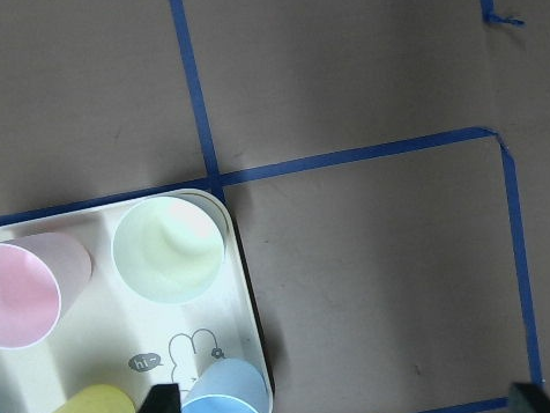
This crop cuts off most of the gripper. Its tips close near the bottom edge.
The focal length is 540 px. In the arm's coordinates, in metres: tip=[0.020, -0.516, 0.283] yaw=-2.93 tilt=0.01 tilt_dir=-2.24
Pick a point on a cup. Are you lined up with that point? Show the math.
Cup: at (13, 288)
Where the gripper would land: (322, 233)
Gap right in the image ≈ -0.241 m
Gap up in the image ≈ -0.031 m
Image right, in the arm's axes = (cos(yaw), sin(yaw)) = (cos(-2.93), sin(-2.93)) = (-0.978, -0.210)
Image up, in the arm's axes = (-sin(yaw), cos(yaw)) = (0.210, -0.978)
Move = gap right × image right + gap up × image up = -0.241 × (-0.978, -0.210) + (-0.031) × (0.210, -0.978) = (0.229, 0.081) m
New position = tip + move = (0.020, -0.516) + (0.229, 0.081) = (0.249, -0.435) m
Distance to move = √(0.229² + 0.081²) = 0.243 m
Lined up (within 0.02 m)? 0.243 ≥ 0.02, so no
